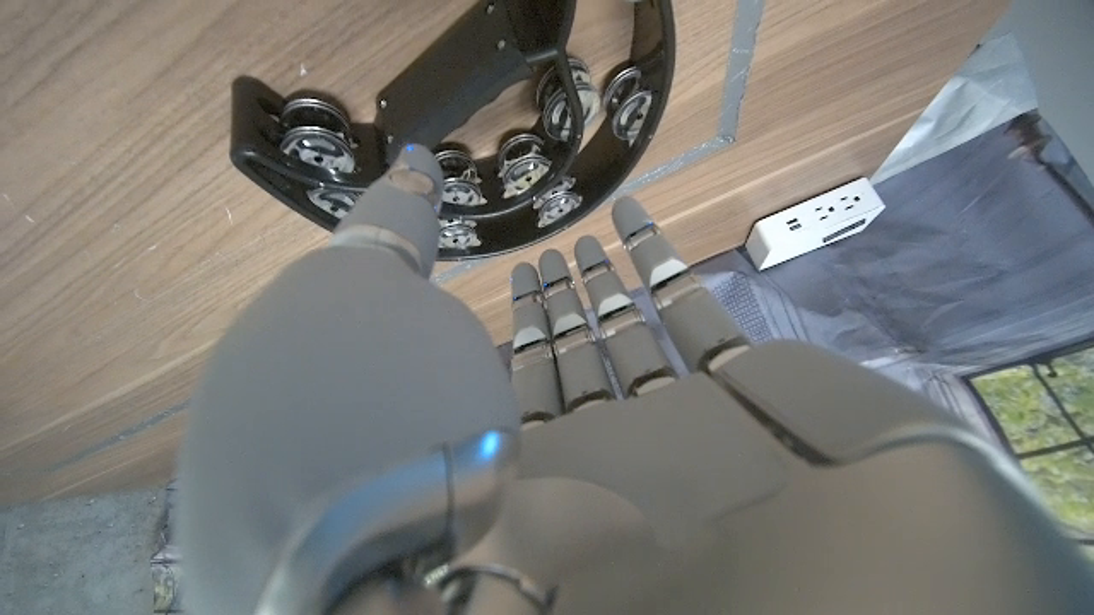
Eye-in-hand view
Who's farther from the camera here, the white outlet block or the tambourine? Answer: white outlet block
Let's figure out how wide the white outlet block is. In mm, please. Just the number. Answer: 67
